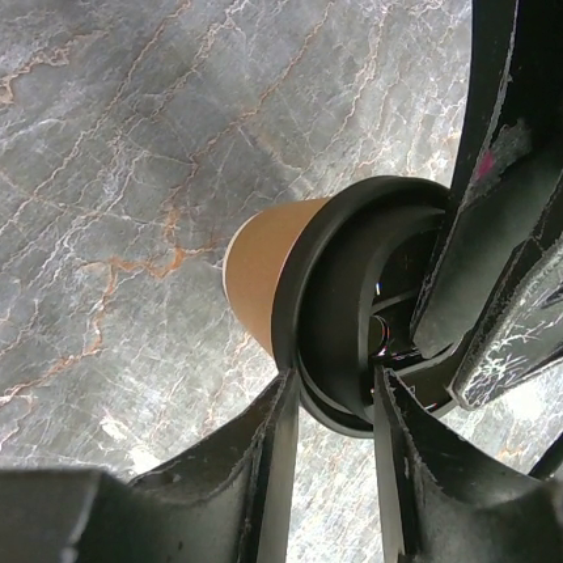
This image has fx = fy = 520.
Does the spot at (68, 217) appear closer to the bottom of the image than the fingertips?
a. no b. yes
a
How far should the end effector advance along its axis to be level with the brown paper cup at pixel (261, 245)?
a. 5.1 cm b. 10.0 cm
a
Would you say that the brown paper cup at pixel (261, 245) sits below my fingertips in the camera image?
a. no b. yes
a
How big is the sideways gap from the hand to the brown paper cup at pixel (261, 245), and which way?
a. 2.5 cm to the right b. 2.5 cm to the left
b
